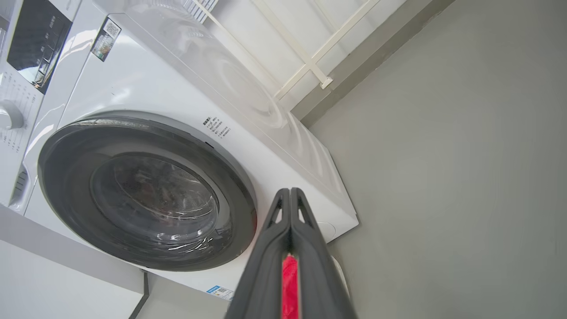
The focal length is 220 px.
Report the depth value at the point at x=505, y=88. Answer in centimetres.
Roughly 58.1 cm from the viewpoint.
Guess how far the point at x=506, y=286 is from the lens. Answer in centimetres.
That's 35.9 cm.
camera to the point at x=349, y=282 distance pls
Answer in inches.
I'd say 23.7 in.
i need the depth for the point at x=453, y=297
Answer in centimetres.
Its depth is about 40.9 cm.
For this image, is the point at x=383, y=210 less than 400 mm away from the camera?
no
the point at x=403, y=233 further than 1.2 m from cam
no
